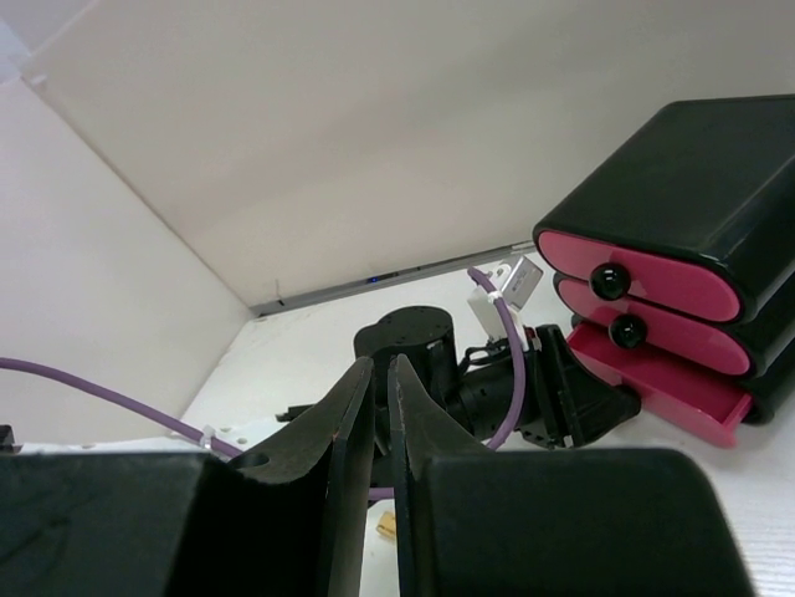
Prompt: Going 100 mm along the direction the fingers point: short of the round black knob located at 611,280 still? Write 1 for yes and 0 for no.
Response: 1

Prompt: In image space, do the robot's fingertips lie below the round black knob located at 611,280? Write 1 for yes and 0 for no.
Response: 1

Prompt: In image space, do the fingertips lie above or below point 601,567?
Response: above

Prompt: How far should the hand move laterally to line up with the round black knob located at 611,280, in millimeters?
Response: 166 mm right

